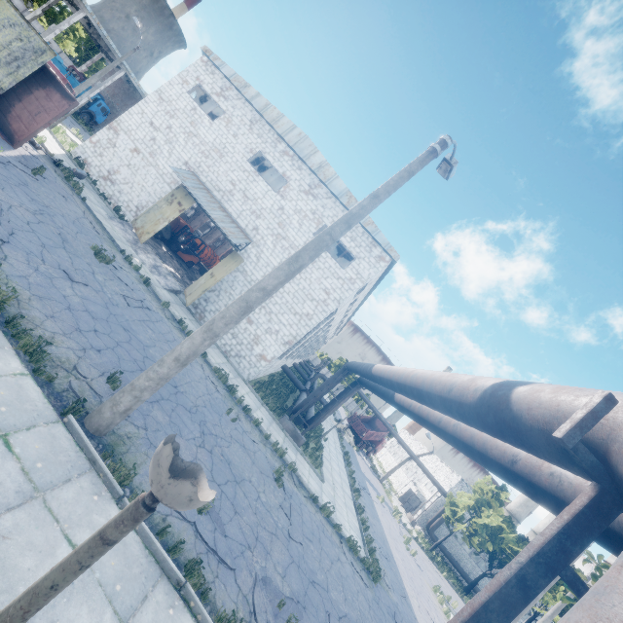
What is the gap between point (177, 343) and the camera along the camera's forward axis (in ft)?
41.4

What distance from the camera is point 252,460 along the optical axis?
1073 cm

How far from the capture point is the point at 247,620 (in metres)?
5.65

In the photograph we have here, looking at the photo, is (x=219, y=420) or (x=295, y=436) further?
(x=295, y=436)

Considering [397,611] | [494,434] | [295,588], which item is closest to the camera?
[494,434]

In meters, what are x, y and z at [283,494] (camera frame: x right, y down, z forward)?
(-0.97, 6.44, 10.94)

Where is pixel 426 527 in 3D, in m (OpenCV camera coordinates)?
(13.17, 24.62, 35.56)

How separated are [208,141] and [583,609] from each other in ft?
76.8

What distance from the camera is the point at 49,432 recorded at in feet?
16.2

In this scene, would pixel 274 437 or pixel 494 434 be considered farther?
pixel 274 437

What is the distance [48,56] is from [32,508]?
4.99 metres

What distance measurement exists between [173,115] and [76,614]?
78.8ft

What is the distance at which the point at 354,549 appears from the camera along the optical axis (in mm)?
12844

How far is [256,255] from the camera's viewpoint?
1866 cm

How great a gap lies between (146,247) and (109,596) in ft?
58.3

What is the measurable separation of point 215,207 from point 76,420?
597 inches

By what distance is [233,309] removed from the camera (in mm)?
5895

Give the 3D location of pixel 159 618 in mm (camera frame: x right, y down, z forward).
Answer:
(-2126, 4287, 4348)

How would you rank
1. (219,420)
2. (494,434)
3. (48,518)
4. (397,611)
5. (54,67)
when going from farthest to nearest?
1. (54,67)
2. (397,611)
3. (219,420)
4. (48,518)
5. (494,434)

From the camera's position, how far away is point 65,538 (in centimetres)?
405

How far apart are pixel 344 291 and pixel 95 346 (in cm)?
1293

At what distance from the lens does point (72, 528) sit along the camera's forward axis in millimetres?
4219

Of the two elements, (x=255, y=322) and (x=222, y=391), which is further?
(x=255, y=322)
